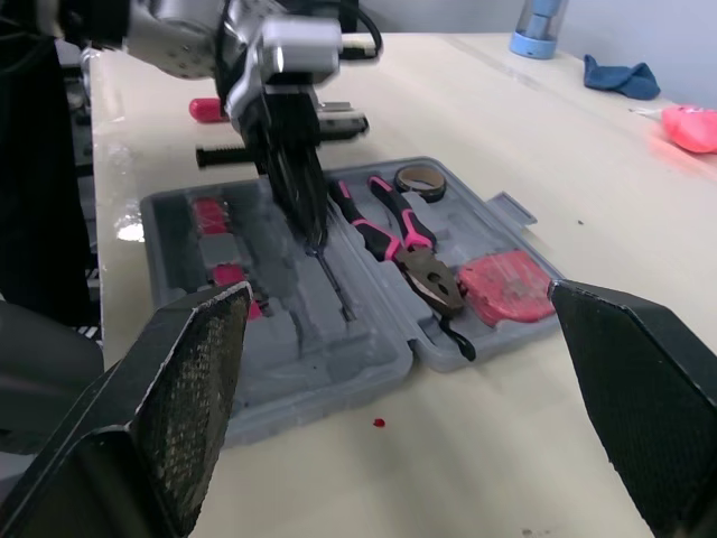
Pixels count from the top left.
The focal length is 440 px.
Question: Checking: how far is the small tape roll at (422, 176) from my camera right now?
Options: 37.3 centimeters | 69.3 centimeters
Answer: 37.3 centimeters

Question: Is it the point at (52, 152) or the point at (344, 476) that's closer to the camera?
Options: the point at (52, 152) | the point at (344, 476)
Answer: the point at (344, 476)

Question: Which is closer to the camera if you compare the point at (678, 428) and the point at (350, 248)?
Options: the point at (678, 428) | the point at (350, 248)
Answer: the point at (678, 428)

